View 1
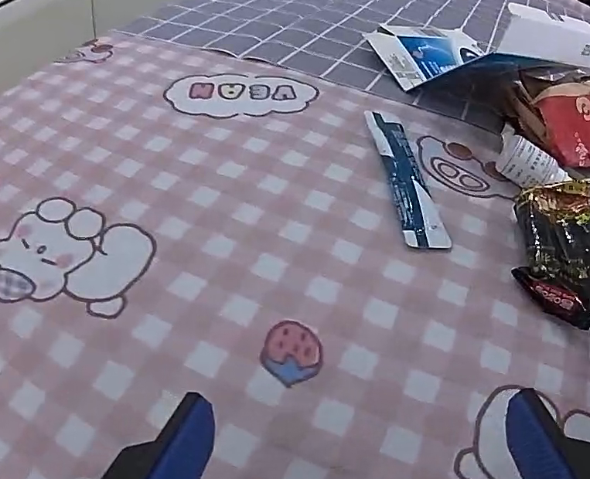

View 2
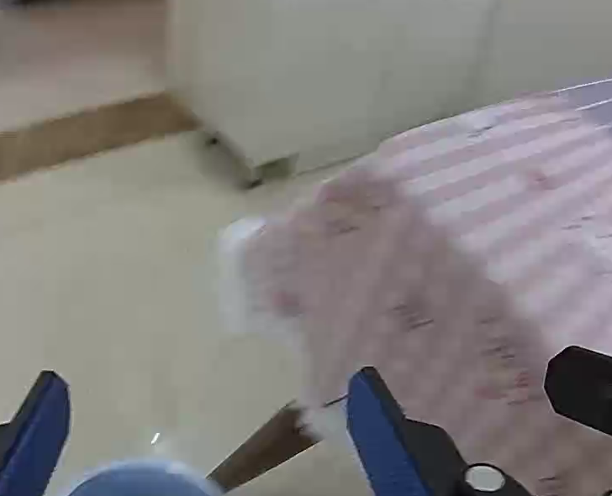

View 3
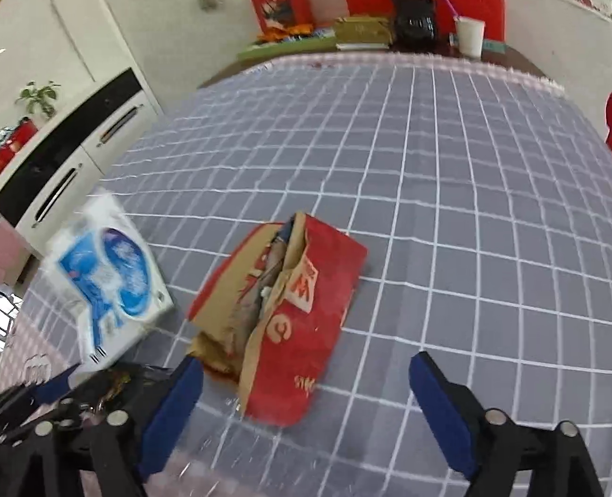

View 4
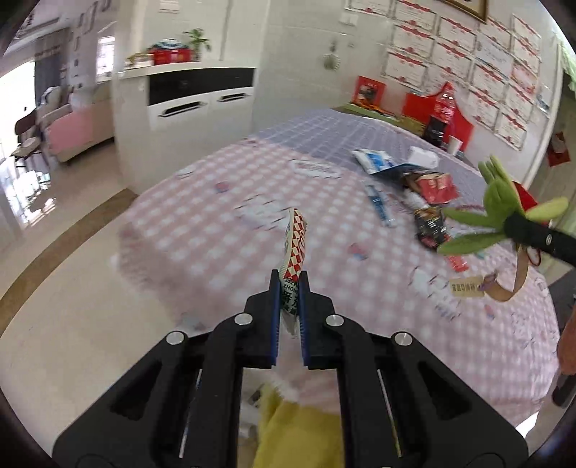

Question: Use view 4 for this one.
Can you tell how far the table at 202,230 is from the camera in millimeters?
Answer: 216 mm

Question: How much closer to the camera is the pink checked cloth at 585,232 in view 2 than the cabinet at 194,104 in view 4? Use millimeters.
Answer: 673 mm

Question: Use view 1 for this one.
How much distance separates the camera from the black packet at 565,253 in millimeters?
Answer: 186 mm

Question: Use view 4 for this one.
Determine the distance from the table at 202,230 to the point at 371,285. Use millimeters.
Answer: 178 mm

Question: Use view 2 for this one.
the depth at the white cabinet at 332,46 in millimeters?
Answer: 1229 mm

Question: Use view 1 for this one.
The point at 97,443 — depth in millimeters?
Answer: 134 mm

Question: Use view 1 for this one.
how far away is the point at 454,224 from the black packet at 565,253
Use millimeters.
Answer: 55 mm

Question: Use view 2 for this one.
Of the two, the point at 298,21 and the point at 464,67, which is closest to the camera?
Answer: The point at 298,21

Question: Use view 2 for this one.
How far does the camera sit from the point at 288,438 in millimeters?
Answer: 559 mm

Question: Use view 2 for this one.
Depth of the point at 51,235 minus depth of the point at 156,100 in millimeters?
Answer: -524 mm

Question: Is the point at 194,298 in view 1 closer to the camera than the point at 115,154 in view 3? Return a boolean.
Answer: True

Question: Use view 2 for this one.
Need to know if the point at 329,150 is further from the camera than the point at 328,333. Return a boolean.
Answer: True

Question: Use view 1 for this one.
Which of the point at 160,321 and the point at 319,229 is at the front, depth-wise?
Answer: The point at 160,321

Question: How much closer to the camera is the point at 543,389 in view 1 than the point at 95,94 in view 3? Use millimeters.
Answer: 709 mm

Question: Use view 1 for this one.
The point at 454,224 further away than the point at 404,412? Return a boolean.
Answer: True

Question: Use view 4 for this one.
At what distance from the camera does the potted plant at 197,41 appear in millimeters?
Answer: 934 mm

